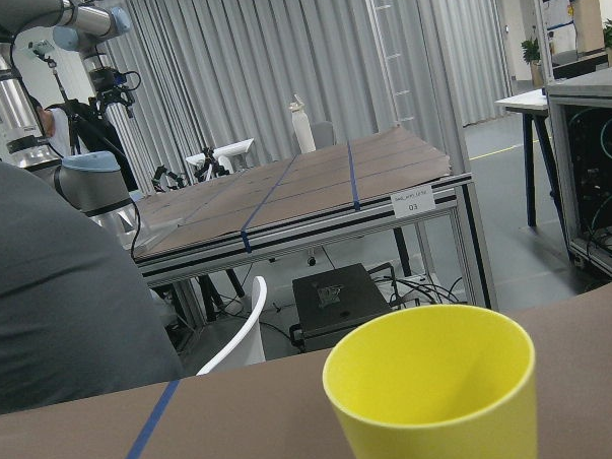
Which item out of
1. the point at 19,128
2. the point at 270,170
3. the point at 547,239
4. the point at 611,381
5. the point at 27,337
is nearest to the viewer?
the point at 611,381

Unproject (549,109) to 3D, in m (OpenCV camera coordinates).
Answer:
(1.056, -0.522, 2.062)

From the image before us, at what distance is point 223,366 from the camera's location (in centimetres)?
59.3

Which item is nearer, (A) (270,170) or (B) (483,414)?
(B) (483,414)

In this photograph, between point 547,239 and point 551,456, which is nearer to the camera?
point 551,456

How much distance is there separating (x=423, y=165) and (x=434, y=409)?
0.962 meters

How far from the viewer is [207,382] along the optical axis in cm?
37.6

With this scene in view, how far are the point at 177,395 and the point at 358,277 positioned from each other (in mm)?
1474

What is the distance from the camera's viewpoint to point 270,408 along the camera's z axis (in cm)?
32.3

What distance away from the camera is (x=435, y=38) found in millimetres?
869

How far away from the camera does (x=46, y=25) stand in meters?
1.164

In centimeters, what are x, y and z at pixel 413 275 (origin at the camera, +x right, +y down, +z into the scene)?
(52.5, 22.6, 230.6)

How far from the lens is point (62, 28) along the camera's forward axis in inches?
53.78

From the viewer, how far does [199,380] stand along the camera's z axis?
1.254ft

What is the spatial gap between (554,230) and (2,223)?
2687mm

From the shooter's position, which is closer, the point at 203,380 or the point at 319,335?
the point at 203,380

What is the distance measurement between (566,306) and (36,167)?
1.175m

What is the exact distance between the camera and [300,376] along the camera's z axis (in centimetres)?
35.0

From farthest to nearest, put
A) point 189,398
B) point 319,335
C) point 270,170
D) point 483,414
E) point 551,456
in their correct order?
1. point 270,170
2. point 319,335
3. point 189,398
4. point 551,456
5. point 483,414

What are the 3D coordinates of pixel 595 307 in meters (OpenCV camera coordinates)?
(0.200, 0.054, 0.326)

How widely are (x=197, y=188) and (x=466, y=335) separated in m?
1.975

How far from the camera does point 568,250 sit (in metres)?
2.232

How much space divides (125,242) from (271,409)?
3.014 ft
